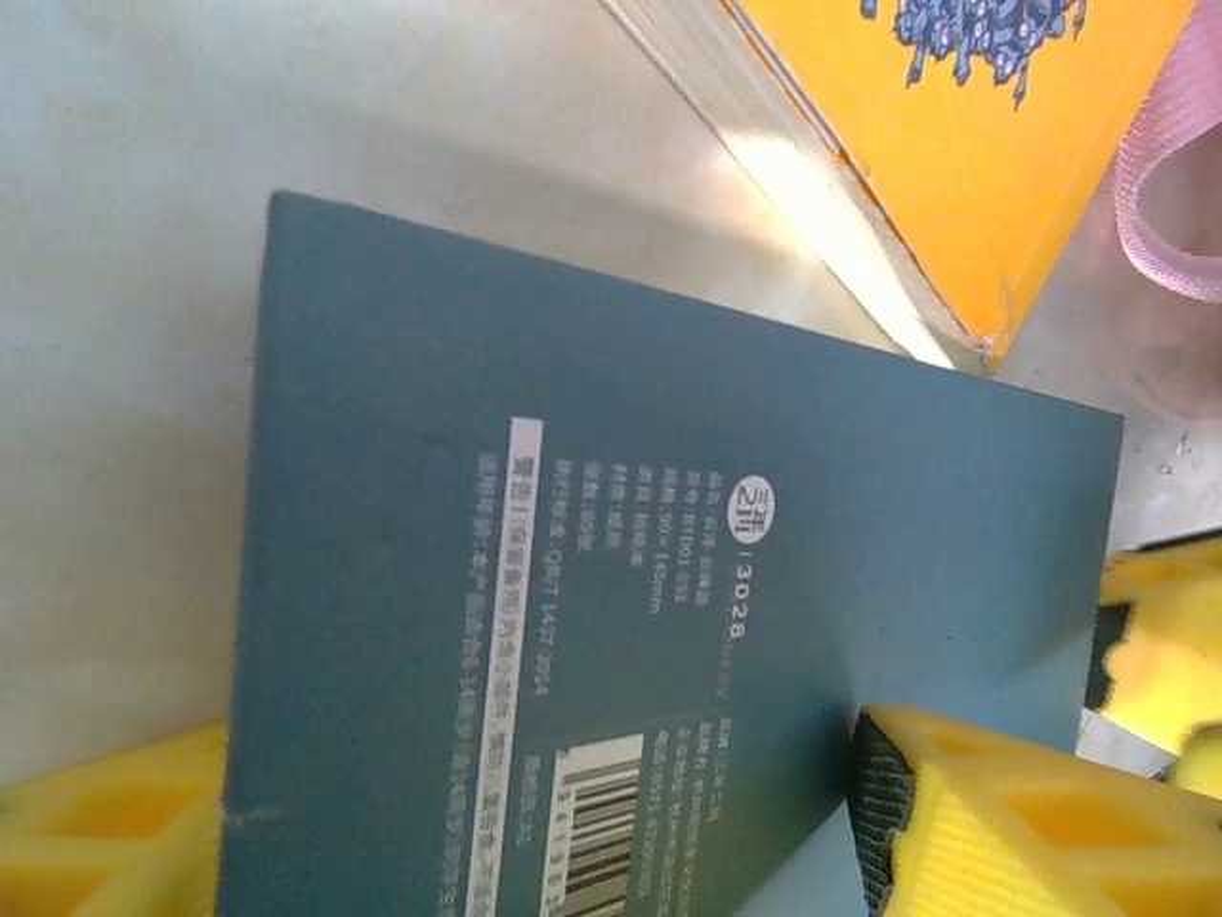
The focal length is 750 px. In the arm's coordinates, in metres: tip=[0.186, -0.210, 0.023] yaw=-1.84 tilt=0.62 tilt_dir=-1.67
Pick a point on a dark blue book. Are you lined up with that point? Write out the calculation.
Dark blue book: at (600, 543)
Spot straight below the gripper: (604, 739)
Offset right in the picture ≈ -0.011 m
Offset up in the picture ≈ 0.036 m
Picture right, in the arm's axes = (cos(yaw), sin(yaw)) = (cos(-1.84), sin(-1.84)) = (-0.266, -0.964)
Picture up, in the arm's axes = (-sin(yaw), cos(yaw)) = (0.964, -0.266)
Move = offset right × picture right + offset up × picture up = -0.011 × (-0.266, -0.964) + 0.036 × (0.964, -0.266) = (0.038, 0.001) m
New position = tip + move = (0.186, -0.210) + (0.038, 0.001) = (0.224, -0.209) m
Distance to move = √(0.038² + 0.001²) = 0.038 m
Lined up (within 0.02 m)? 0.038 ≥ 0.02, so no
